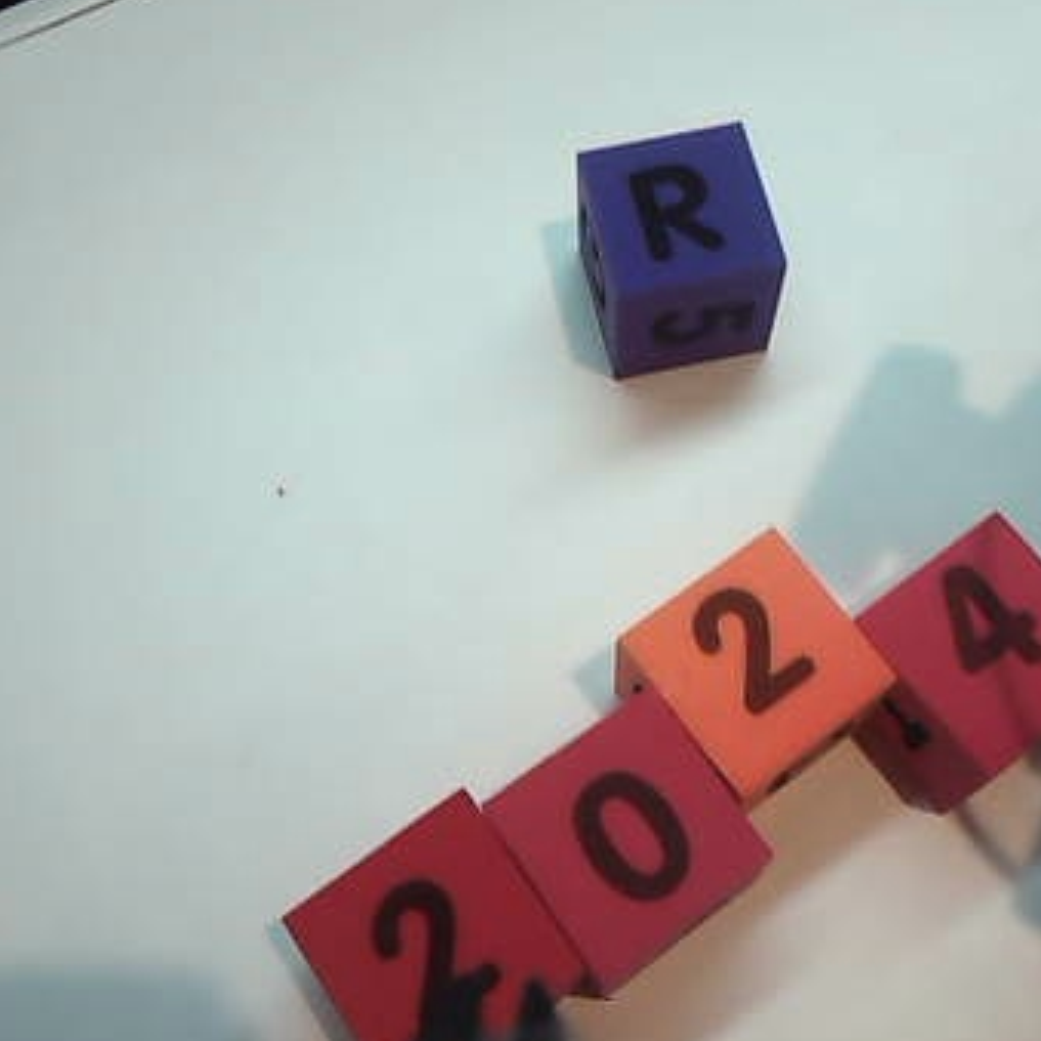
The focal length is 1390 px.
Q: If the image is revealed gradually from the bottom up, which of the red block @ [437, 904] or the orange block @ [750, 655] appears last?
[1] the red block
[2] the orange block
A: [2]
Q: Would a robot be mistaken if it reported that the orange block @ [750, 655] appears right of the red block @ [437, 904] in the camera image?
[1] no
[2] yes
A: [1]
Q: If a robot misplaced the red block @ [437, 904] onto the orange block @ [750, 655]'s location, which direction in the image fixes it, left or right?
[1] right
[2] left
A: [2]
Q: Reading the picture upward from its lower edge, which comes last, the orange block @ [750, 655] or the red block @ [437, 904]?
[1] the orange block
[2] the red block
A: [1]
